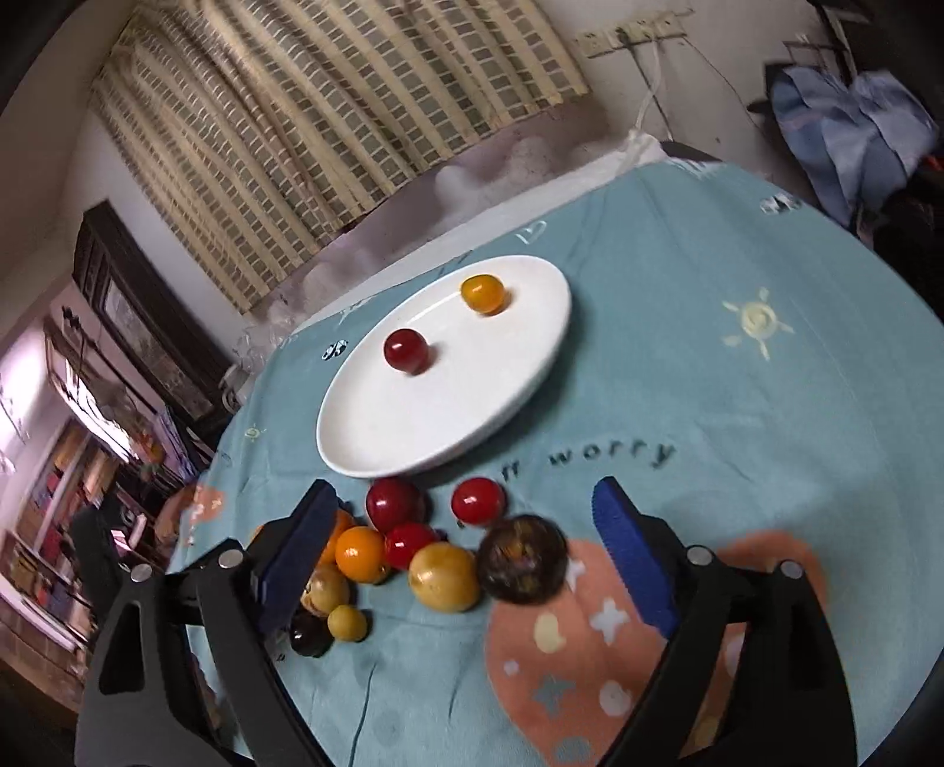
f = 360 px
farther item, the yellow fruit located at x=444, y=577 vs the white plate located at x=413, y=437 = The white plate.
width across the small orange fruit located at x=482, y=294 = 39 mm.
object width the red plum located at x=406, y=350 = 42 mm.
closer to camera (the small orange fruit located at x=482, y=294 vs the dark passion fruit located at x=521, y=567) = The dark passion fruit.
